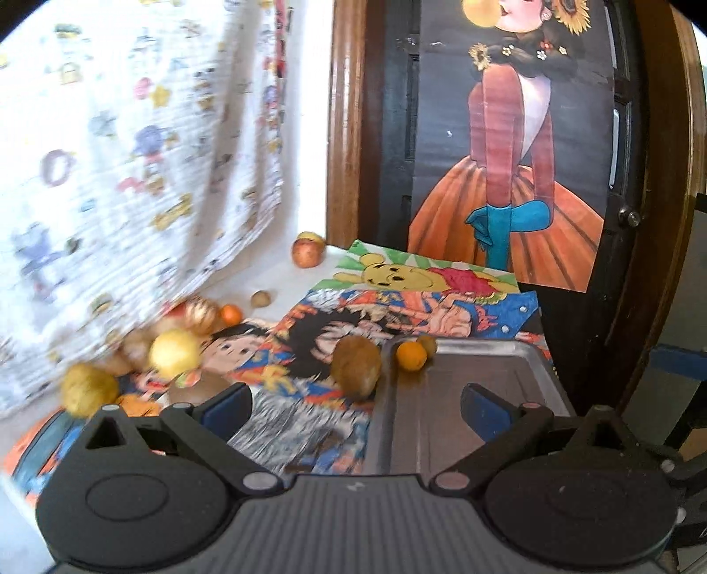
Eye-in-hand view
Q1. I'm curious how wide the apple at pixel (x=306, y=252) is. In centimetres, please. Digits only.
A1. 7.1

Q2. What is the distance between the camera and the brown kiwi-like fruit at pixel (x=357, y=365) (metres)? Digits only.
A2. 0.304

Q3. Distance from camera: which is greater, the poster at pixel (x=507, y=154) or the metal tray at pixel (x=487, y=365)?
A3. poster

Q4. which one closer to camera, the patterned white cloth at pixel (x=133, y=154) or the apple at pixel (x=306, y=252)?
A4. patterned white cloth

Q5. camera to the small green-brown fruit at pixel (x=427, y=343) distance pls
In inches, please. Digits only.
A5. 14.6

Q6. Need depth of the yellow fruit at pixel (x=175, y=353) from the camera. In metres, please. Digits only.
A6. 0.296

